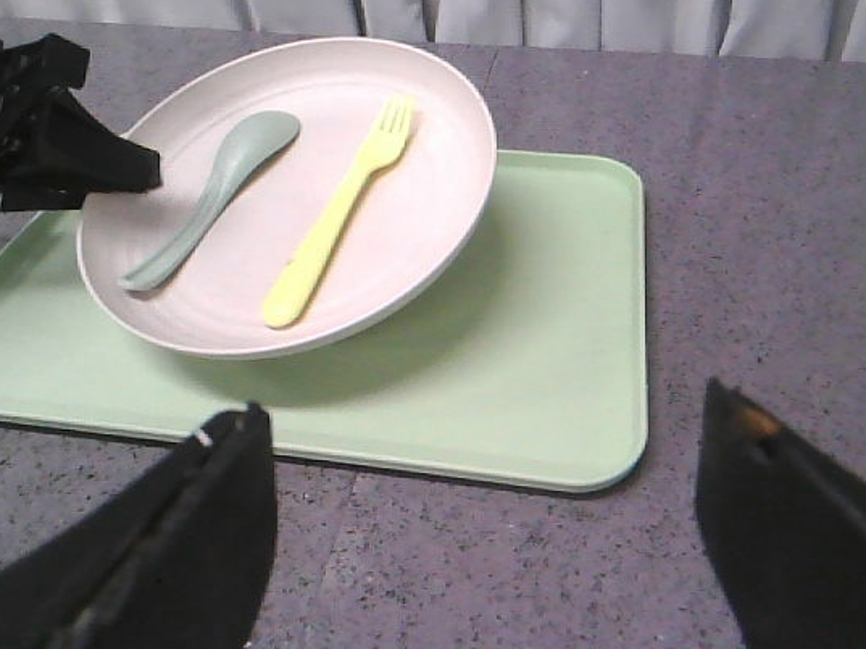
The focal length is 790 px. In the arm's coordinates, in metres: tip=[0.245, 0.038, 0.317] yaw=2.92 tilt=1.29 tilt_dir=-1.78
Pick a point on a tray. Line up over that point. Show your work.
Tray: pixel (552, 360)
Spot straight below the gripper: below the picture
Offset right in the picture: about 0.029 m
Offset up in the picture: about 0.219 m
Picture right, in the arm's axes = (cos(yaw), sin(yaw)) = (cos(2.92), sin(2.92)) = (-0.976, 0.220)
Picture up, in the arm's axes = (-sin(yaw), cos(yaw)) = (-0.220, -0.976)
Move = offset right * picture right + offset up * picture up = 0.029 * (-0.976, 0.220) + 0.219 * (-0.220, -0.976) = (-0.076, -0.207) m
Goal = tip + move = (0.245, 0.038) + (-0.076, -0.207) = (0.169, -0.169) m
Length of the move = sqrt((-0.076)^2 + (-0.207)^2) = 0.221 m
Lined up before the move (within 0.02 m)? 0.221 >= 0.02, so no
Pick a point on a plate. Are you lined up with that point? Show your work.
Plate: pixel (424, 149)
Spot straight below the gripper: below the picture
Offset right in the picture: about -0.036 m
Offset up in the picture: about 0.325 m
Picture right, in the arm's axes = (cos(yaw), sin(yaw)) = (cos(2.92), sin(2.92)) = (-0.976, 0.220)
Picture up, in the arm's axes = (-sin(yaw), cos(yaw)) = (-0.220, -0.976)
Move = offset right * picture right + offset up * picture up = -0.036 * (-0.976, 0.220) + 0.325 * (-0.220, -0.976) = (-0.036, -0.325) m
Goal = tip + move = (0.245, 0.038) + (-0.036, -0.325) = (0.209, -0.287) m
Length of the move = sqrt((-0.036)^2 + (-0.325)^2) = 0.327 m
Lined up (within 0.02 m)? 0.327 >= 0.02, so no
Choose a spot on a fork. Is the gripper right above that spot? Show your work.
Fork: pixel (339, 218)
Spot straight below the gripper: below the picture
Offset right in the picture: about -0.084 m
Offset up in the picture: about 0.288 m
Picture right, in the arm's axes = (cos(yaw), sin(yaw)) = (cos(2.92), sin(2.92)) = (-0.976, 0.220)
Picture up, in the arm's axes = (-sin(yaw), cos(yaw)) = (-0.220, -0.976)
Move = offset right * picture right + offset up * picture up = -0.084 * (-0.976, 0.220) + 0.288 * (-0.220, -0.976) = (0.019, -0.300) m
Goal = tip + move = (0.245, 0.038) + (0.019, -0.300) = (0.264, -0.262) m
Length of the move = sqrt(0.019^2 + (-0.300)^2) = 0.301 m
Lined up (within 0.02 m)? 0.301 >= 0.02, so no
